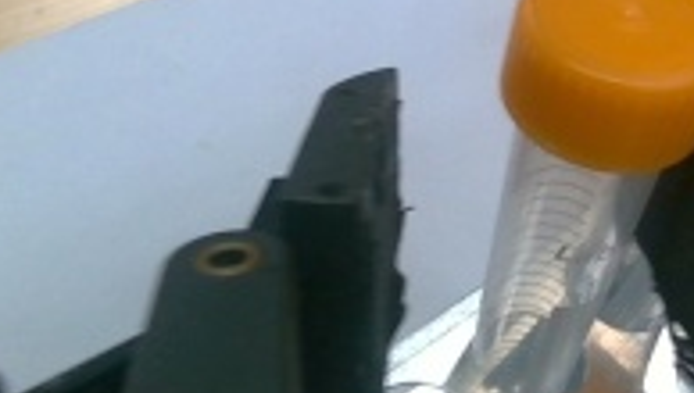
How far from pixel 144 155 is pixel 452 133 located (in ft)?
0.310

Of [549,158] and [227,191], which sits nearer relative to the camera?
[549,158]

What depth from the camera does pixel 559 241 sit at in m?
0.088

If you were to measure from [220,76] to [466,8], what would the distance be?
0.310ft

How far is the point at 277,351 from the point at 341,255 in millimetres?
19

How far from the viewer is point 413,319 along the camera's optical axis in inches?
8.23

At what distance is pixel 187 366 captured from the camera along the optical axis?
6.2 cm

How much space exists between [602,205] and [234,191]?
16.1 centimetres

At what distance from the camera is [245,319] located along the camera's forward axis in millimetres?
66

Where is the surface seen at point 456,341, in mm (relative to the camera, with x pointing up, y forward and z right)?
(-23, 125, 18)

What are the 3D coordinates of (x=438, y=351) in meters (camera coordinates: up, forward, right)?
(-0.024, 0.123, 0.015)

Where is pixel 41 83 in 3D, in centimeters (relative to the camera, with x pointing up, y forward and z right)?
(3.7, 25.8, -9.6)

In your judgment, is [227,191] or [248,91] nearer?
[227,191]

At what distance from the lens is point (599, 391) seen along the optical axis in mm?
115

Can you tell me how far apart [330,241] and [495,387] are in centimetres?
5.1

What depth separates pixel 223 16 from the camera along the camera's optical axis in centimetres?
27.9

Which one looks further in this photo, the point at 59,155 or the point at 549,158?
the point at 59,155

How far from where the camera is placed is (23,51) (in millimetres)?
267

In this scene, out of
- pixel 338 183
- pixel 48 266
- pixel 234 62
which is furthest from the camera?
pixel 234 62

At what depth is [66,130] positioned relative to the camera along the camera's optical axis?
0.810 ft

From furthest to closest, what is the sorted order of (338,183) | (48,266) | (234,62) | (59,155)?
(234,62)
(59,155)
(48,266)
(338,183)

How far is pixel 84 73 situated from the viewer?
0.261 m

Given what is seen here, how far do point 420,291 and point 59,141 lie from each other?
11.8cm
